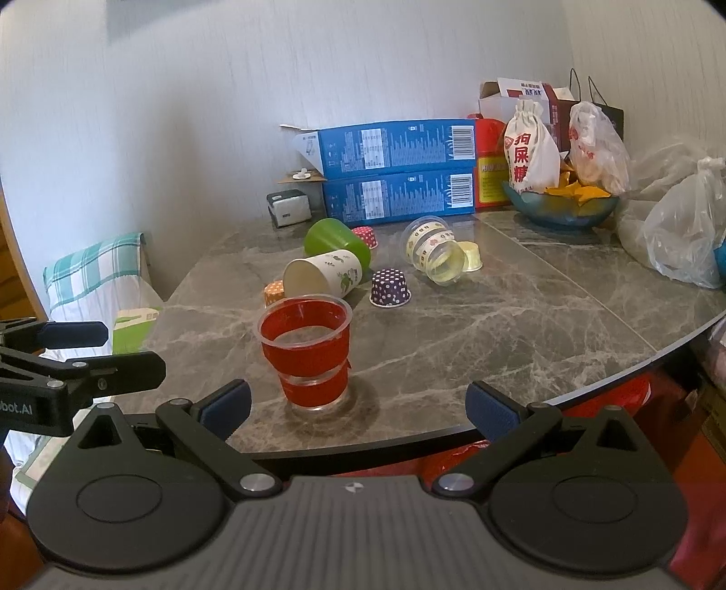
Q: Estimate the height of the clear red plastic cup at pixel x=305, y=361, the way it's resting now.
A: 7.4 cm
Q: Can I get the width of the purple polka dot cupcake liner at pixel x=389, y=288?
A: 4.2 cm
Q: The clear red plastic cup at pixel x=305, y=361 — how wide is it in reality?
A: 6.2 cm
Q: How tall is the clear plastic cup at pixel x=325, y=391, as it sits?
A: 3.7 cm
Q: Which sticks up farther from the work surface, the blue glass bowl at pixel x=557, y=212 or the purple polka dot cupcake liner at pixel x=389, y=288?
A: the blue glass bowl
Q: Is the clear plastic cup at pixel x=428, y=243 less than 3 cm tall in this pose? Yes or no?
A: no
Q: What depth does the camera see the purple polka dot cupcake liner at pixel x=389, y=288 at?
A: 38.0 cm
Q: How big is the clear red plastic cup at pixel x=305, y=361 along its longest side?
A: 8.8 cm
